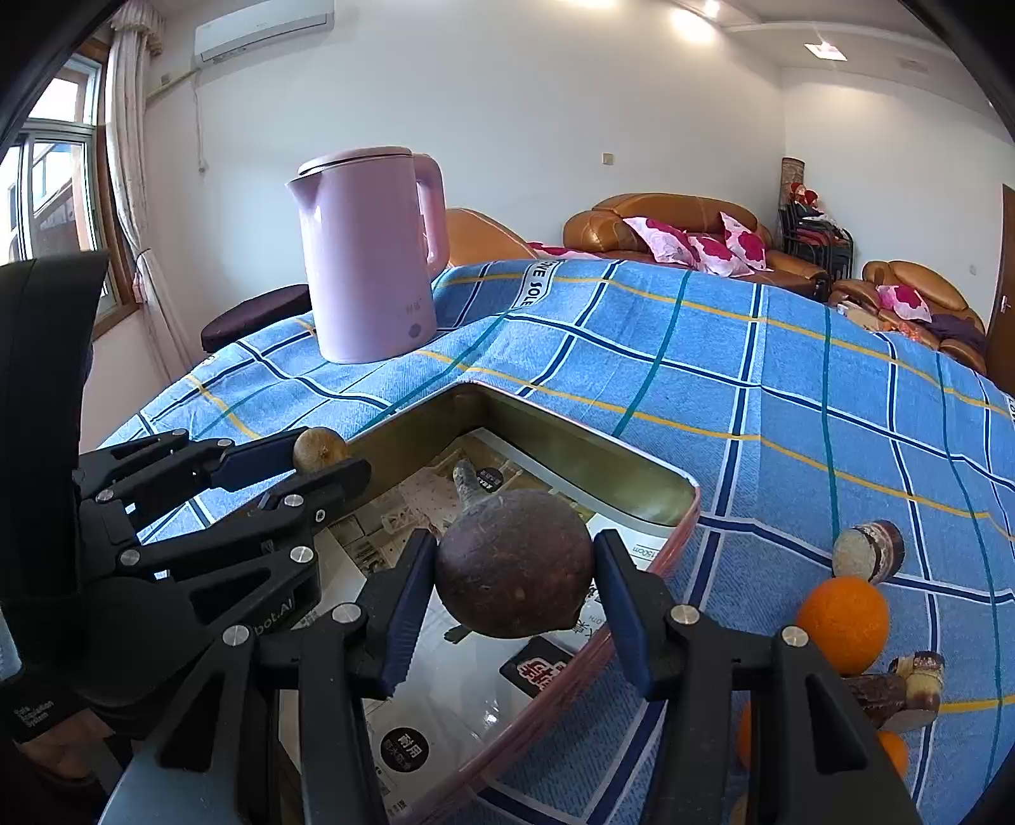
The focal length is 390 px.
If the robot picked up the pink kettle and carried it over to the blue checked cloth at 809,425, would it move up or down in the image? down
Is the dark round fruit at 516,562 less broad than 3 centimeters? no
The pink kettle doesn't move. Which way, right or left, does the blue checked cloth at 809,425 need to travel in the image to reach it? left
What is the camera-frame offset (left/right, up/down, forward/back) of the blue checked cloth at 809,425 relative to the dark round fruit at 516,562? right: 22.5 centimeters / up: 4.1 centimeters / forward: 13.7 centimeters
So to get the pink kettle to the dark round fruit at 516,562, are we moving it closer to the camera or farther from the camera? closer
